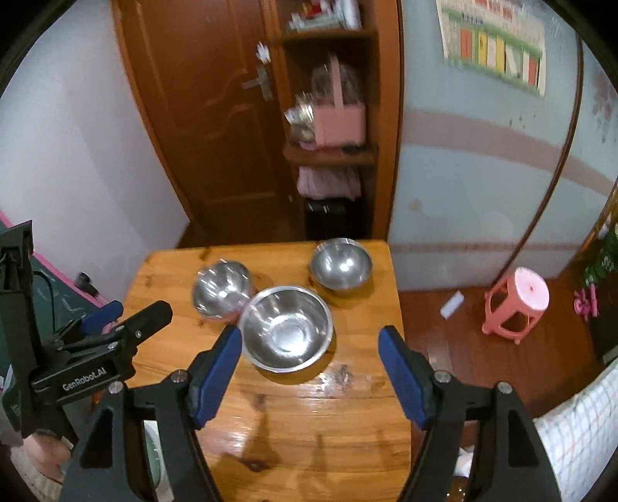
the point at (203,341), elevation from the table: 0 inches
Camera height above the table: 15 inches
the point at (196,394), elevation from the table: 12 inches
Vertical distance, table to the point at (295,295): 2 inches
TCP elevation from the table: 10 inches
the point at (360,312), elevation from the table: 0 inches
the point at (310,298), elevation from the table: 2 inches
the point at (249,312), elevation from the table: 2 inches
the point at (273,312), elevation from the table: 1 inch
